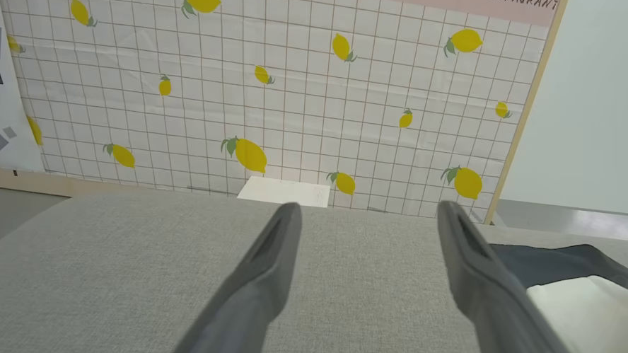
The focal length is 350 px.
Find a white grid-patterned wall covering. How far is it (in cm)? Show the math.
Location: (320, 118)
Endpoints: (14, 59), (516, 121)
Size in pixels = sqrt((516 - 14)**2 + (121 - 59)**2) = 506 px
Physical size ~ 119.8 cm
Depth = focal length * physical size / size in pixels = 350 * 119.8 / 506 = 82.9 cm
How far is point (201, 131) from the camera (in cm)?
86.5
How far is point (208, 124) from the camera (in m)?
0.856
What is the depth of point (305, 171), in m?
0.913
